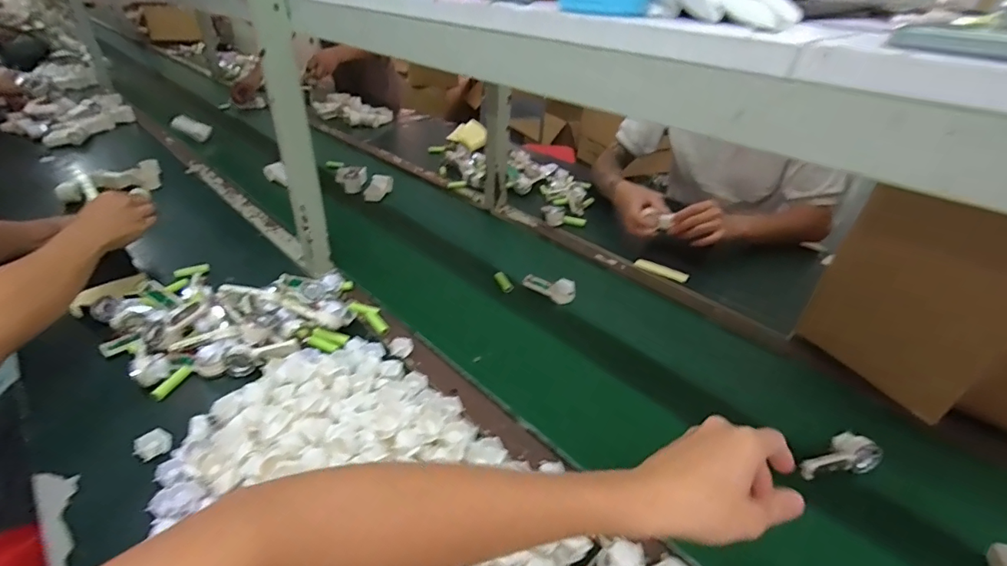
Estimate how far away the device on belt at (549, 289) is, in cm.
84.9
